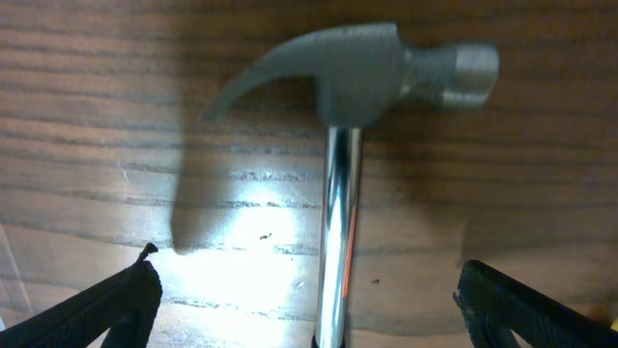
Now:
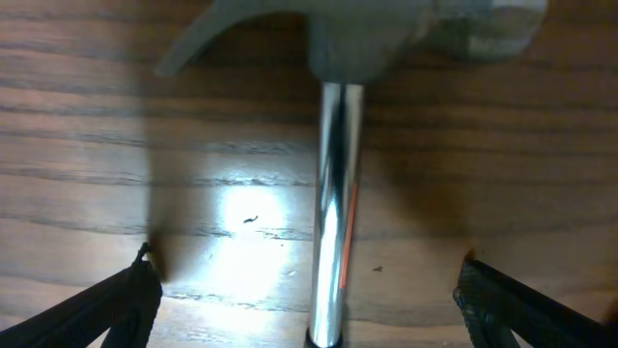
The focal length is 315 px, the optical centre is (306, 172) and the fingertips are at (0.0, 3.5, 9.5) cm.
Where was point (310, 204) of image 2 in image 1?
[317, 223]
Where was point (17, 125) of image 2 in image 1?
[75, 155]
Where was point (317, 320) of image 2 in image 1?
[322, 326]
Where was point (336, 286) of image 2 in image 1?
[339, 295]
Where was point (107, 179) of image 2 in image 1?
[144, 200]
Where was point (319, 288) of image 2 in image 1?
[324, 297]
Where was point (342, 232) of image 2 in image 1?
[345, 247]
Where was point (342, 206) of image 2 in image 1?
[344, 224]
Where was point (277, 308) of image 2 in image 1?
[286, 317]
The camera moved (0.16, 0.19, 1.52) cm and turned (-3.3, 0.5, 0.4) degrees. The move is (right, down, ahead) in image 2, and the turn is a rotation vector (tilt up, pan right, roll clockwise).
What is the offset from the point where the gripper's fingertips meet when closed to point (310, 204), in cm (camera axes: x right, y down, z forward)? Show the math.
Match in image 1: (317, 223)
Lens distortion: small
Corrected for the turn = (317, 223) rotated by (3.3, -0.5, -0.4) degrees = (314, 204)
Disparity in x = 314 - 310 = 4 px, too small to triangulate
Depth ≈ 8.7 cm
Right of the camera = (x - centre x) × depth / focal length = (310 - 306) × 8.7 / 315 = 0.1 cm
Down from the camera = (y - centre y) × depth / focal length = (204 - 172) × 8.7 / 315 = 0.9 cm
From the fingertips = (right, down, depth) - fingertips = (0.1, 0.9, 8.7) - (0.0, 3.5, 9.5) = (0.1, -2.6, -0.8) cm
Between the fingers? no
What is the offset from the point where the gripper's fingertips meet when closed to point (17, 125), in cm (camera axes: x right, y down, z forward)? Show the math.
Match in image 1: (75, 155)
Lens distortion: small
Corrected for the turn = (75, 155) rotated by (3.3, -0.5, -0.4) degrees = (69, 138)
Disparity in x = 69 - 17 = 52 px
Pixels from centre = 69 - 306 = -237 px
Depth = (focal length × move right - pixels from centre × move ahead) / disparity = (315 × 0.16 - (-237) × 1.52) / 52 = (50.4 - (-360.24)) / 52 = 410.64 / 52 = 7.9 cm
Right of the camera = (x - centre x) × depth / focal length = (17 - 306) × 7.9 / 315 = -7.2 cm
Down from the camera = (y - centre y) × depth / focal length = (125 - 172) × 7.9 / 315 = -1.2 cm
From the fingertips = (right, down, depth) - fingertips = (-7.2, -1.2, 7.9) - (0.0, 3.5, 9.5) = (-7.2, -4.7, -1.6) cm
Between the fingers? no
